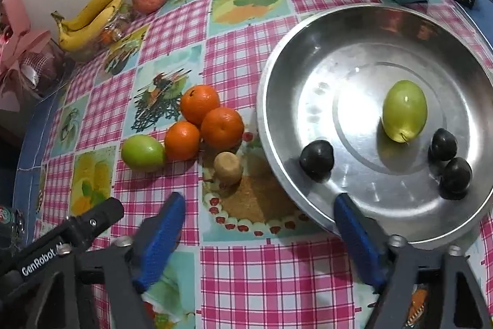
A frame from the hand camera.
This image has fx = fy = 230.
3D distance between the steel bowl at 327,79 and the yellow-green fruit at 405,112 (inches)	3.5
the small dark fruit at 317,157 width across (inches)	1.1
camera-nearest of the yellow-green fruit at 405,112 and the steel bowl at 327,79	yellow-green fruit
